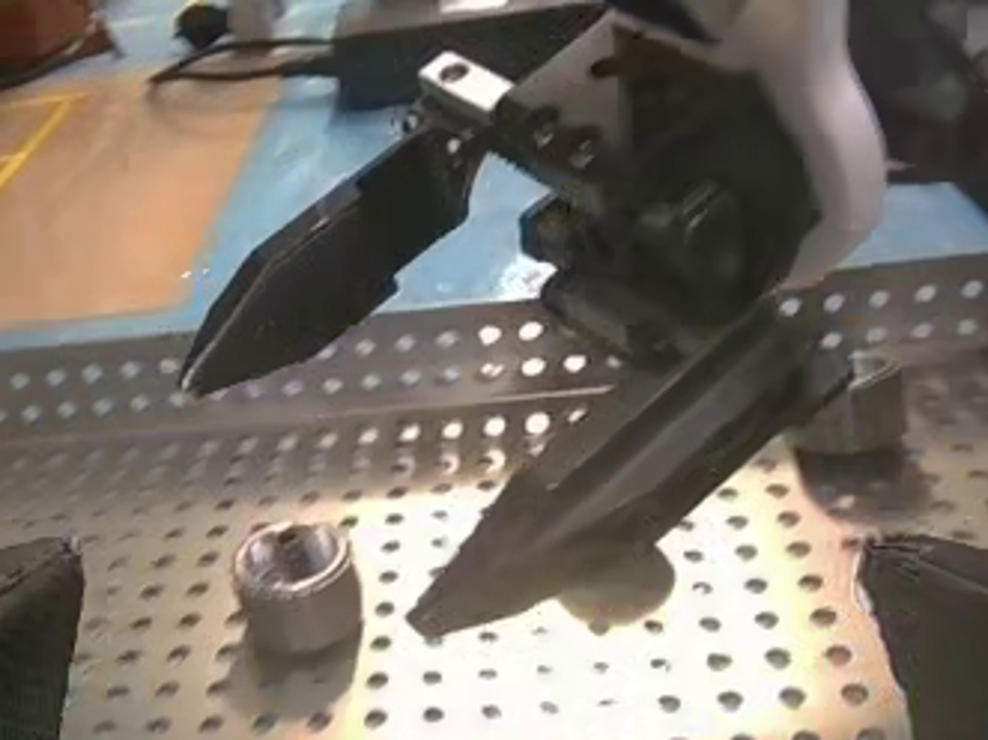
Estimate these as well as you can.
Prompt: Grasp planning: width of the metal roller (centimeters)? Return JSON.
Response: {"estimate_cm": 3.2}

Prompt: At what distance from the camera does the metal roller appear (centimeters)? Return JSON.
Response: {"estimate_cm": 31.5}

